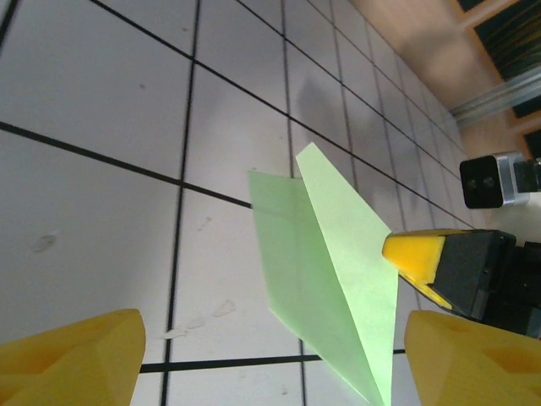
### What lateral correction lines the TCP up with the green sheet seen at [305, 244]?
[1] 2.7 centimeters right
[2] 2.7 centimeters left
[1] 2.7 centimeters right

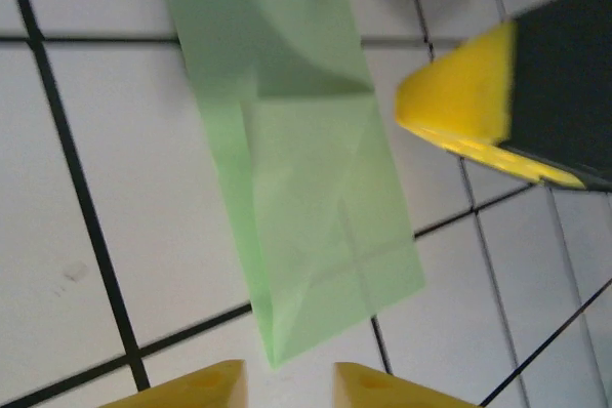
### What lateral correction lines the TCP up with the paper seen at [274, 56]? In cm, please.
0.5 centimeters left

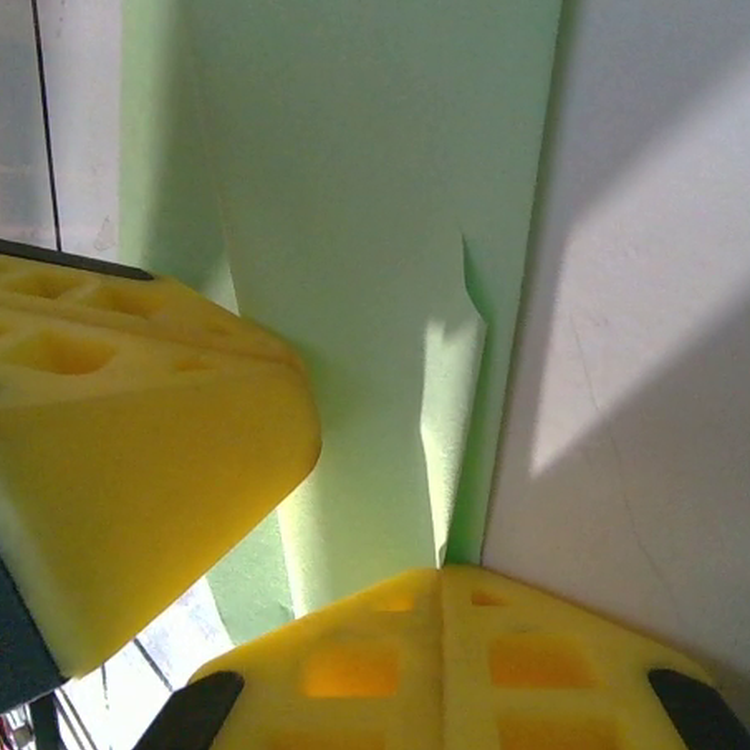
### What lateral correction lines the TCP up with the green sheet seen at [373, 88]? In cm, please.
0.9 centimeters left

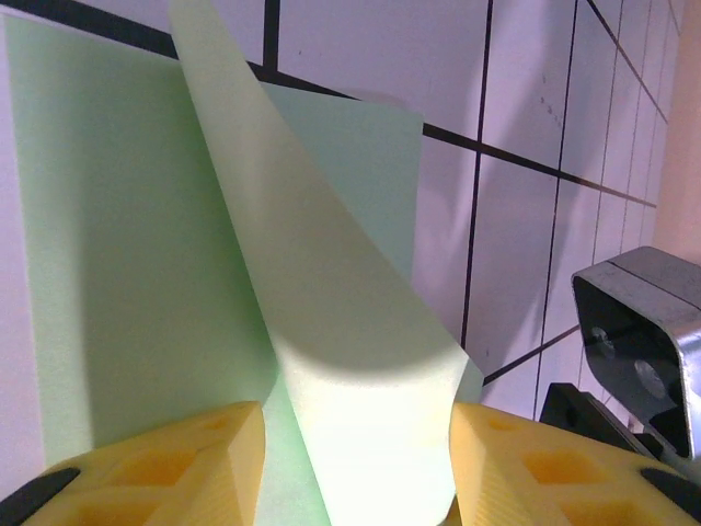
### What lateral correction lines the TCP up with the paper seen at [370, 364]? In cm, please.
0.3 centimeters right

